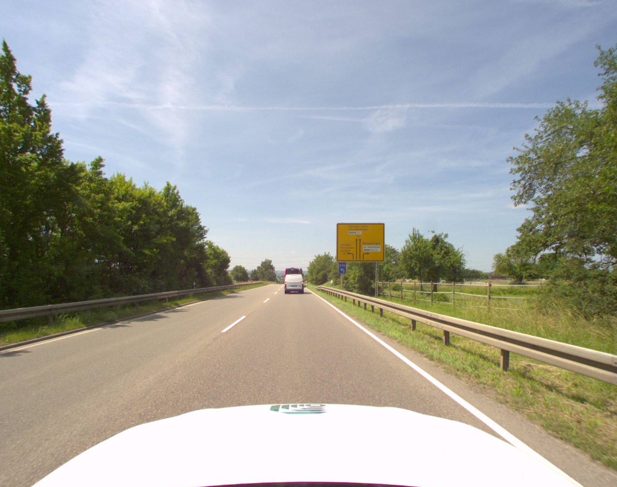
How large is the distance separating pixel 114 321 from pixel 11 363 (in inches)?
216

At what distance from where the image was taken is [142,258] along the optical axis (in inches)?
867

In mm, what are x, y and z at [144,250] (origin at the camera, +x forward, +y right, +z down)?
(21925, -10786, 512)

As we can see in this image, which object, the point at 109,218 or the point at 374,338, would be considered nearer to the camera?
the point at 374,338

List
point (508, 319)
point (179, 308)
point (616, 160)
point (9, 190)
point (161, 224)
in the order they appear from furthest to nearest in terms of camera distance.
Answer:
1. point (161, 224)
2. point (179, 308)
3. point (9, 190)
4. point (508, 319)
5. point (616, 160)

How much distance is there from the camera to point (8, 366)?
591cm

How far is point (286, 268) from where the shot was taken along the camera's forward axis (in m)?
55.7

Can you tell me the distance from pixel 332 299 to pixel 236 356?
595 inches

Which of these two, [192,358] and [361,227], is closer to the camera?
[192,358]

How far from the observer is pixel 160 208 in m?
24.8

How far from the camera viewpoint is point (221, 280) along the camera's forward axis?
1718 inches

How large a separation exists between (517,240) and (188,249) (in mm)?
25091

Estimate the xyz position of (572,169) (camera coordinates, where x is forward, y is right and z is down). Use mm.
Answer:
(8425, 6110, -1650)

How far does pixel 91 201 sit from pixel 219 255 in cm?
3024

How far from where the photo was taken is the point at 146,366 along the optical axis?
5687 mm

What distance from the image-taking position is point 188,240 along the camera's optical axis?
29.0m

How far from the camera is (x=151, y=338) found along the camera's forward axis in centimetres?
854

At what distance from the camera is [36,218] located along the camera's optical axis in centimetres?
1294

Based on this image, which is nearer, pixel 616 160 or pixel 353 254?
pixel 616 160

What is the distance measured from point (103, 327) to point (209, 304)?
905cm

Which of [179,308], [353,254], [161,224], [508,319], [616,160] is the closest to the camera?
[616,160]

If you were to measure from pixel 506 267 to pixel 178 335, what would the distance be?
55.8 meters

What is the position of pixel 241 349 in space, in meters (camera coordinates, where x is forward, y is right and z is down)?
(7.06, -1.43, 2.26)
